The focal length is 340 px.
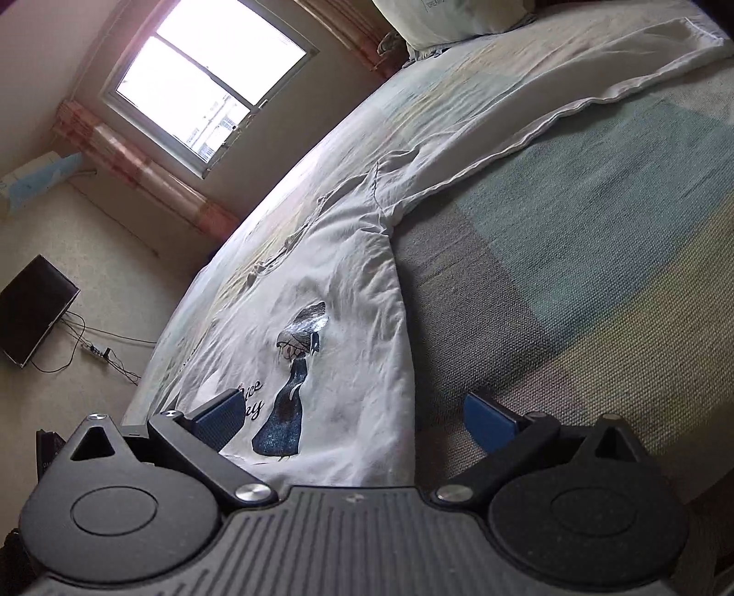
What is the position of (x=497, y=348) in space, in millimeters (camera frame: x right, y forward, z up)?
(67, 149, -16)

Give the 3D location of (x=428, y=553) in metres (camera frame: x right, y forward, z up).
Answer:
(0.011, 0.039, -0.034)

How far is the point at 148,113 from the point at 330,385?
10.538ft

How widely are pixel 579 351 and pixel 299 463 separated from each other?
169 millimetres

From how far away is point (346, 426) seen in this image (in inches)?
7.60

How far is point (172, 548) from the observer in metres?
0.036

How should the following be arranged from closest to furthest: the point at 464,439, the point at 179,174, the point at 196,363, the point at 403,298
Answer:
the point at 464,439 → the point at 403,298 → the point at 196,363 → the point at 179,174

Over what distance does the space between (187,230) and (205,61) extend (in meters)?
1.497

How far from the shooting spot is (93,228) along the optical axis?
213.1 centimetres

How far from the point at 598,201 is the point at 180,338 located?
1.004m

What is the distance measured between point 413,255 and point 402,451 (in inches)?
6.05

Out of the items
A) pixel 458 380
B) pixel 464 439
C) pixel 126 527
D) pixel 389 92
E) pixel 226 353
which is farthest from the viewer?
pixel 389 92

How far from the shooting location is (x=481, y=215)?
0.214 m

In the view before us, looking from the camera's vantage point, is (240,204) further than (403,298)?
Yes

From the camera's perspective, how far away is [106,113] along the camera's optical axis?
6.504ft

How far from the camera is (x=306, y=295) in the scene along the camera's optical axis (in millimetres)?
351

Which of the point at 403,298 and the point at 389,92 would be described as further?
the point at 389,92

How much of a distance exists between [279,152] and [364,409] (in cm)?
263.5

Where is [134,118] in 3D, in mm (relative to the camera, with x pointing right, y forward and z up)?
(-1923, 2144, 1705)

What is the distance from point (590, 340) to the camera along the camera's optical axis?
11.4cm

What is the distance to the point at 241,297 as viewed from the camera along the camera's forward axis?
605mm

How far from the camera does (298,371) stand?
0.274 m

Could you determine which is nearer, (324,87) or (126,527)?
(126,527)
